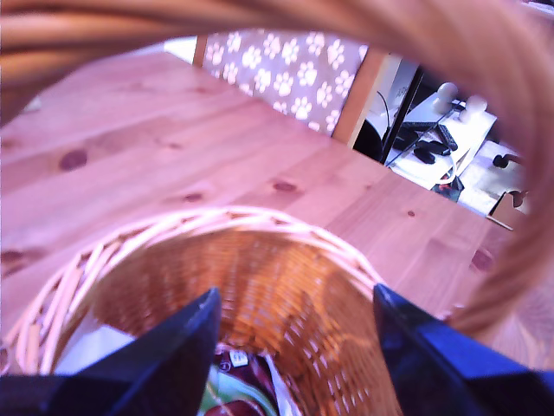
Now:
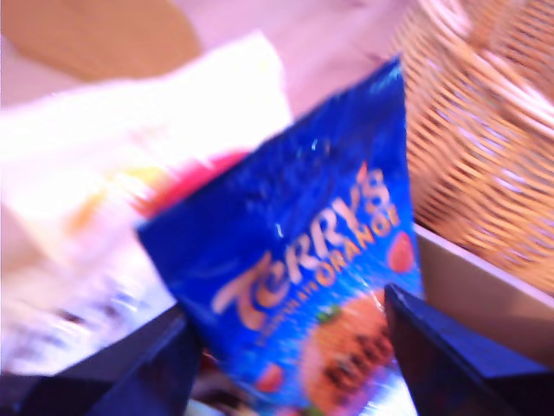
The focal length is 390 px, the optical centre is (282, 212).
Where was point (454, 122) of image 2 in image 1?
out of view
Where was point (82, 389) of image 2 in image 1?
on the gripper
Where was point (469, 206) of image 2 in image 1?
out of view
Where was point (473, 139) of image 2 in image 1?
out of view
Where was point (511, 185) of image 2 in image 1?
out of view
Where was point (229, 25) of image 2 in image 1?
[28, 219]
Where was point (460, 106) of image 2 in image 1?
out of view
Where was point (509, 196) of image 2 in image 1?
out of view
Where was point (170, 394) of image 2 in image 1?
on the gripper
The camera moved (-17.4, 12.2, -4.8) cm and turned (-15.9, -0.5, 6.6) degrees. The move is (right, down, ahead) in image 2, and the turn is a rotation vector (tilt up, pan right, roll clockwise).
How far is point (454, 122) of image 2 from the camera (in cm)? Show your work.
Same point in image 1: out of view, so can't triangulate
Depth: about 19.5 cm
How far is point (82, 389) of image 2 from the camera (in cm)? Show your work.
Same point in image 1: it moves with the camera, so can't triangulate
Depth: about 6.7 cm
